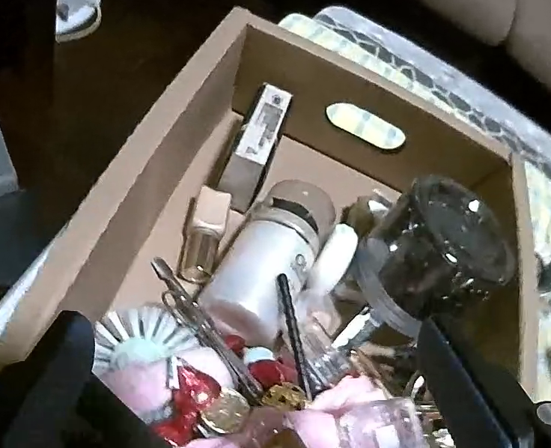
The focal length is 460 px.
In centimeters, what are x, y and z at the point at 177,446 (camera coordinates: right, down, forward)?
(-3.9, 9.2, 17.2)

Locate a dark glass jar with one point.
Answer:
[439,258]

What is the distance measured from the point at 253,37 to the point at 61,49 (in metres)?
0.786

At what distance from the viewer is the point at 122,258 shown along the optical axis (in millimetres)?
229

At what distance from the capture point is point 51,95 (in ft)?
2.668

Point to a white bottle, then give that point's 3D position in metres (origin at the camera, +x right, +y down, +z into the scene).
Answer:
(259, 266), at (-0.008, 0.022, 0.243)

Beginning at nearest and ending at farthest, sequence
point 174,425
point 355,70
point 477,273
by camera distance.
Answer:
1. point 174,425
2. point 477,273
3. point 355,70

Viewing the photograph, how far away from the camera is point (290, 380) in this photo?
0.217 m

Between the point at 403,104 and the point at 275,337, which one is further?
the point at 403,104

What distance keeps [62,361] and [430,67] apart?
526mm

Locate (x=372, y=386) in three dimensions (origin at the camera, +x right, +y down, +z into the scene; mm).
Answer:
(49, 81, 218)

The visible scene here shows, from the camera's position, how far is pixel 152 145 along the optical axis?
0.204 meters

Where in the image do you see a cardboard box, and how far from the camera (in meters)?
[184,101], 0.225 meters

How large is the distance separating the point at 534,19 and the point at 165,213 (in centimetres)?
98.4

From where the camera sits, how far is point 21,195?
2.160ft

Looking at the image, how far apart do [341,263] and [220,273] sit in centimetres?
7.1

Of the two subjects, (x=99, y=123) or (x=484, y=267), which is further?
(x=99, y=123)

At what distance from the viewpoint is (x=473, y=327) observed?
0.872 feet

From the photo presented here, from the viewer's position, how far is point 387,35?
515 millimetres

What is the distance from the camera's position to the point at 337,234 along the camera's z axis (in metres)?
0.272
